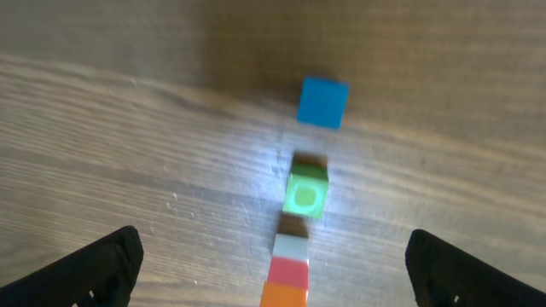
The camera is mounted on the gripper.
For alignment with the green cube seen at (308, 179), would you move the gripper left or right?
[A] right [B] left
[A] right

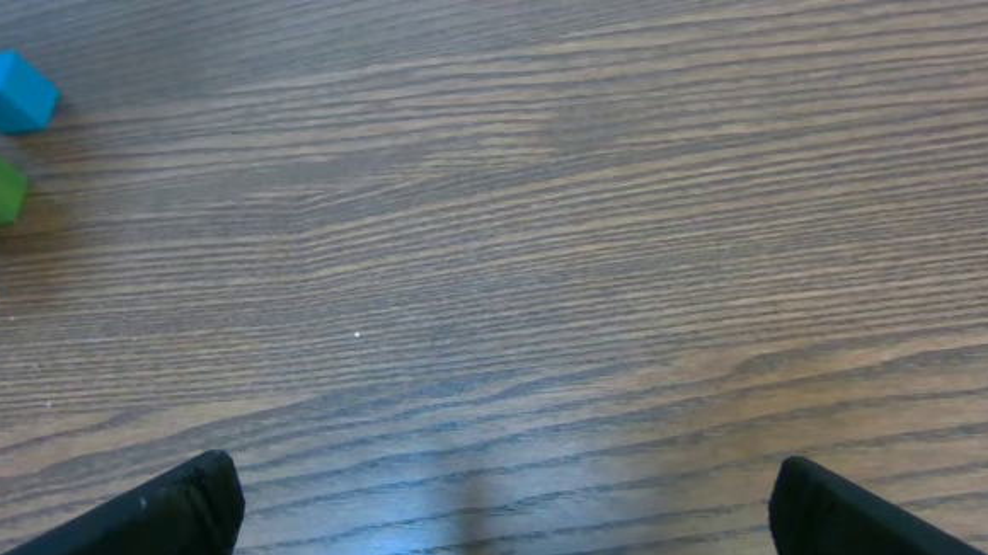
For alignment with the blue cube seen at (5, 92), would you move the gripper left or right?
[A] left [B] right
[A] left

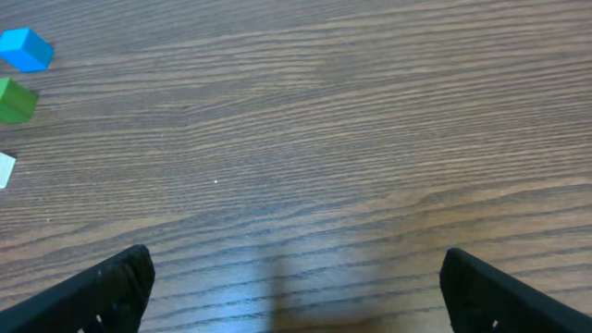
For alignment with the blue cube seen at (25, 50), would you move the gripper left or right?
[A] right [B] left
[B] left

